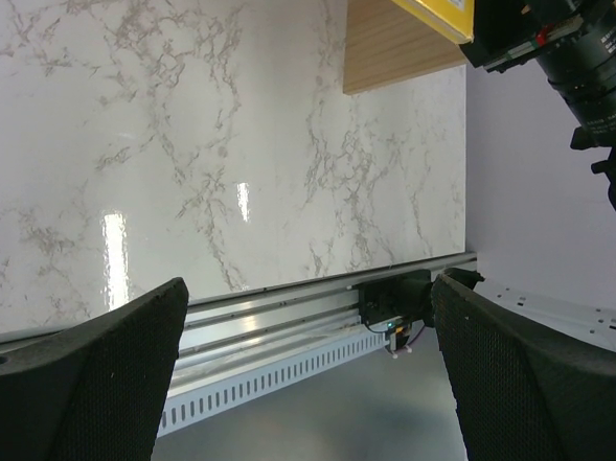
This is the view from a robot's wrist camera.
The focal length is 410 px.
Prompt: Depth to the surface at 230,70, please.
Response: The distance between the camera and the surface at 230,70 comes out to 48.1 cm.

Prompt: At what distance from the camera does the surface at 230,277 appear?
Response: The surface at 230,277 has a depth from the camera of 49.3 cm.

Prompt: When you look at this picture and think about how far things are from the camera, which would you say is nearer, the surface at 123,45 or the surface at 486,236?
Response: Weighing the surface at 123,45 against the surface at 486,236 for camera distance, the nearer is the surface at 123,45.

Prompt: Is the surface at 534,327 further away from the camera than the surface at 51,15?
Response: no

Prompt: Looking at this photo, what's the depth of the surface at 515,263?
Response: The distance from the camera to the surface at 515,263 is 85.5 cm.

